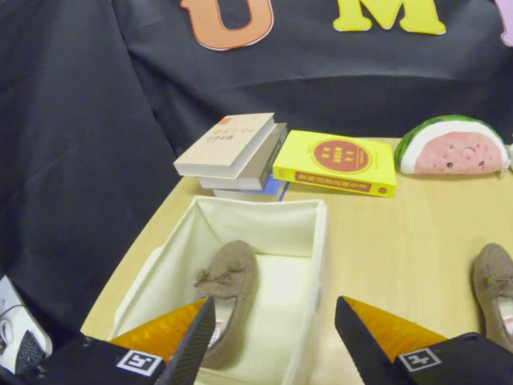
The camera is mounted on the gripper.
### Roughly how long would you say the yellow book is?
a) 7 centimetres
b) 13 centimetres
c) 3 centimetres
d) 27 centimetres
d) 27 centimetres

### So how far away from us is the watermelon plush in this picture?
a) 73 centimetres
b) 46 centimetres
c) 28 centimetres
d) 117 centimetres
b) 46 centimetres

